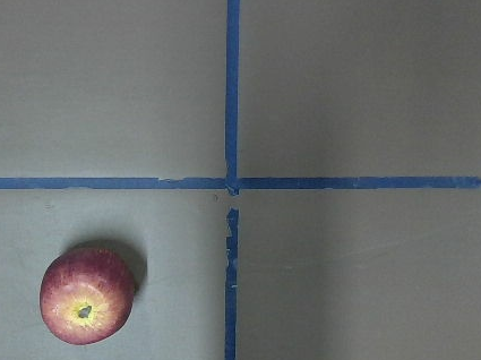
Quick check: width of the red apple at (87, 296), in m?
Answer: 0.072
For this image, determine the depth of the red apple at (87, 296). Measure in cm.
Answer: 40.0
